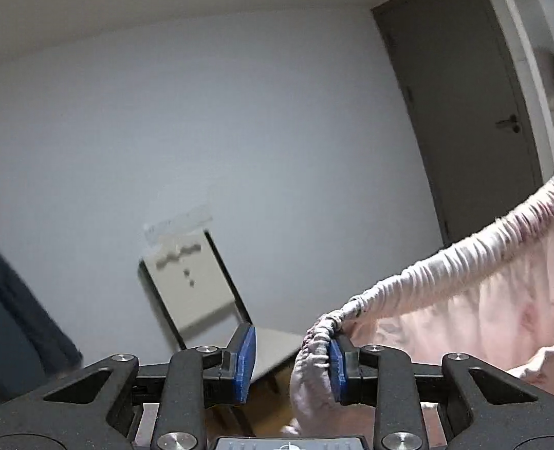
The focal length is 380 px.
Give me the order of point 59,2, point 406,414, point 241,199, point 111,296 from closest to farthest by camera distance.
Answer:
point 406,414
point 59,2
point 111,296
point 241,199

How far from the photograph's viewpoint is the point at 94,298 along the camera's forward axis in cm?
146.1

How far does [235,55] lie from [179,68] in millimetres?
318

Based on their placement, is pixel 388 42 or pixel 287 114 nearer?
pixel 287 114

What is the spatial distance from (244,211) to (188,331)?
62.3 centimetres

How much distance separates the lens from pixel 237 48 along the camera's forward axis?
184.1cm

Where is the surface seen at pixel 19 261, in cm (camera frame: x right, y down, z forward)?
(-103.3, 13.7, 129.1)

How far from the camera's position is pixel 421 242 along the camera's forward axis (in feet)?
8.401

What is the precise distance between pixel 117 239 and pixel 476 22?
2.300 meters

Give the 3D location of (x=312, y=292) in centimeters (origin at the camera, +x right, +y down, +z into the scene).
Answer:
(19.1, 35.9, 204.4)

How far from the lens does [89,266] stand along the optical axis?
145.6cm

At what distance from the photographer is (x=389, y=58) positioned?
2.469 m

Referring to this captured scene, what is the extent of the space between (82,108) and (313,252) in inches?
53.30

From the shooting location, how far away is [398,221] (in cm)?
243.4

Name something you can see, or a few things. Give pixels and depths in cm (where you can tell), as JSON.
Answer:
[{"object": "pale chair", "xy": [192, 289], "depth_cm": 162.1}, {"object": "grey door", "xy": [455, 99], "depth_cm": 223.3}, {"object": "pink floral garment", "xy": [521, 295]}, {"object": "elastic waistband", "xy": [470, 248]}]

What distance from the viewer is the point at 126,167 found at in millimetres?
1551

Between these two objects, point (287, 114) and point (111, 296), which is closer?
point (111, 296)

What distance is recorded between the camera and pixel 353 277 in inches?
86.70
